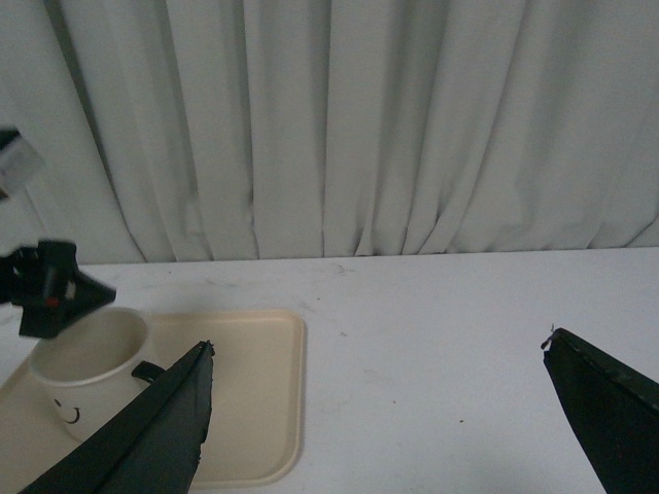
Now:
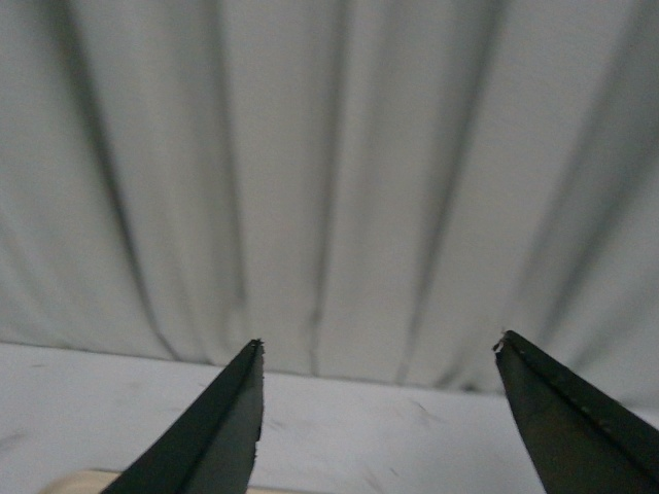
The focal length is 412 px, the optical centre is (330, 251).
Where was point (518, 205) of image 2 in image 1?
[363, 77]
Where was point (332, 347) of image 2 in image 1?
[264, 217]
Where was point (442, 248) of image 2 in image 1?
[324, 118]
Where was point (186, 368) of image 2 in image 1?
[155, 266]
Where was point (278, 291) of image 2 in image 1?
[218, 170]
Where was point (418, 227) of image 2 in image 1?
[307, 105]
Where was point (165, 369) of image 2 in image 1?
[137, 269]
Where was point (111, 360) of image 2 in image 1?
[91, 269]
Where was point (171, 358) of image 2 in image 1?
[141, 259]
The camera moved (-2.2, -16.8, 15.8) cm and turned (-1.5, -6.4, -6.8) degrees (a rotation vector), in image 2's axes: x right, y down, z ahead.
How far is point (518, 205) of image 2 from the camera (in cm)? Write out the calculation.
In image 1: (363, 77)
Lens distortion: small
Without the rotation = (363, 77) rotated by (1.5, 6.4, 6.8) degrees = (432, 69)
Shift in y = 69 − 205 = -136 px
Pixels from centre = 69 − 251 = -182 px
Depth = (focal length × move down − pixels from centre × move ahead) ÷ shift = (412 × (-16.8) − (-182) × 15.8) ÷ (-136) = (-6921.6 − (-2875.6)) ÷ (-136) = -4046 ÷ (-136) = 29.8 cm
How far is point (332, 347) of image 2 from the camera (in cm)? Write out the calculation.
In image 1: (264, 217)
Lens distortion: small
Without the rotation = (264, 217) rotated by (1.5, 6.4, 6.8) degrees = (315, 202)
Shift in y = 202 − 347 = -145 px
Pixels from centre = 202 − 251 = -49 px
Depth = (focal length × move down − pixels from centre × move ahead) ÷ shift = (412 × (-16.8) − (-49) × 15.8) ÷ (-145) = (-6921.6 − (-774.2)) ÷ (-145) = -6147.4 ÷ (-145) = 42.4 cm
